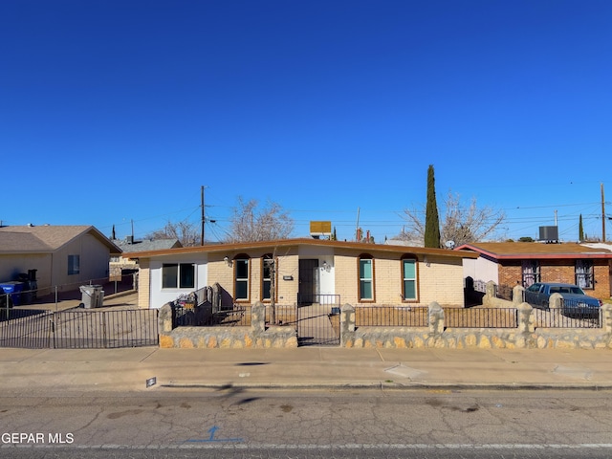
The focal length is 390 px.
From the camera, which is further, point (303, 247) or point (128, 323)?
point (303, 247)

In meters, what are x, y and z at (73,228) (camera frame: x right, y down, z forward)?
(-16.96, -0.10, 28.77)

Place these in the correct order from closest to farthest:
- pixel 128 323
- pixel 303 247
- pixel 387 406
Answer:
pixel 387 406 → pixel 128 323 → pixel 303 247

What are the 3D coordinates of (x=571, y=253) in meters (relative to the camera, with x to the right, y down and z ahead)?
(14.92, 1.37, 22.20)

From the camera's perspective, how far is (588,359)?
9.41 metres

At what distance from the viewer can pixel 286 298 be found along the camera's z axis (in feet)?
57.0

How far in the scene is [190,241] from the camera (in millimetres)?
67625

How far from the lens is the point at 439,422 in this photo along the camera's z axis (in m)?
6.00

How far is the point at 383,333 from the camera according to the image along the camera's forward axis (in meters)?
10.5

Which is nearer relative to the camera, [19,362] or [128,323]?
[19,362]

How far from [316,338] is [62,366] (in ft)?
20.4

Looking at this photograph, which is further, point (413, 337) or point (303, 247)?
point (303, 247)

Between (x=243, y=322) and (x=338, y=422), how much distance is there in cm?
836

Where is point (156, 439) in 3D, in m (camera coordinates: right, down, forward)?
(-2.06, 2.89, 5.44)

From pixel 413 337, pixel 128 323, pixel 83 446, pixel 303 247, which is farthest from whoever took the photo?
pixel 303 247

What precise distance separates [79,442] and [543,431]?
6.47 m

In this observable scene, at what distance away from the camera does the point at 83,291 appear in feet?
61.9

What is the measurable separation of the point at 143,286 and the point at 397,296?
1137cm

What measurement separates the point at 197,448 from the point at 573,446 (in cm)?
492

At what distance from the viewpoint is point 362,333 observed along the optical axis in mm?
10445

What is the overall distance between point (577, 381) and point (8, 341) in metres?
14.5

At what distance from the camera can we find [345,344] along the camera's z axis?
408 inches

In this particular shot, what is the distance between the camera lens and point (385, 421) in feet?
19.8
